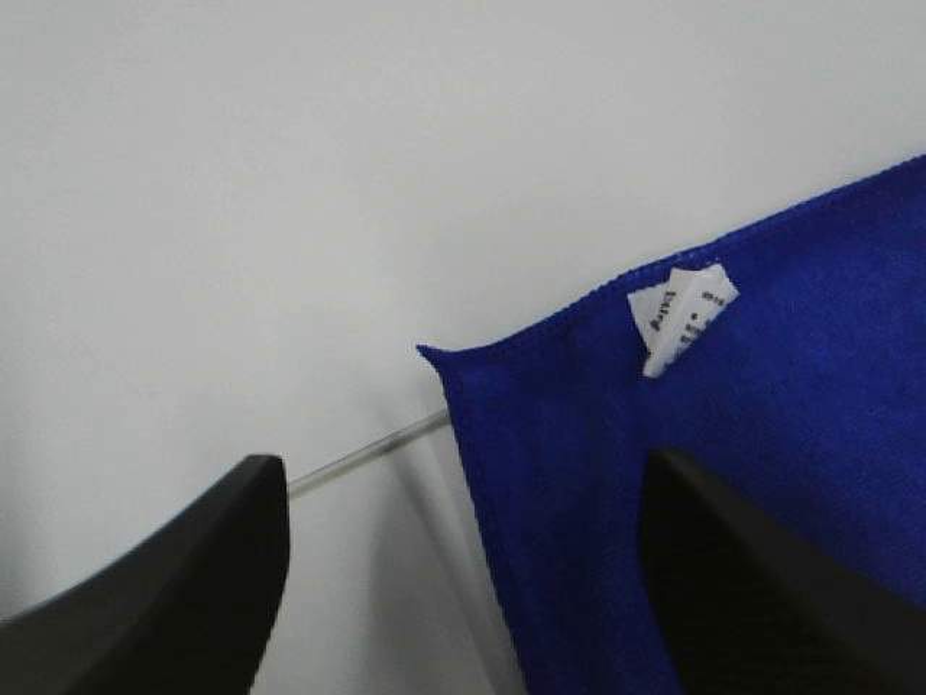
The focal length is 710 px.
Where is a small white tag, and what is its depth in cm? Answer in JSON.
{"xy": [673, 310], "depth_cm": 16.8}
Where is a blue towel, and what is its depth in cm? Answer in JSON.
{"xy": [796, 397], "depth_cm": 16.8}
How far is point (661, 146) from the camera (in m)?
0.217
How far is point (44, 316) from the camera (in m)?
0.238
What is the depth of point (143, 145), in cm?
27.1
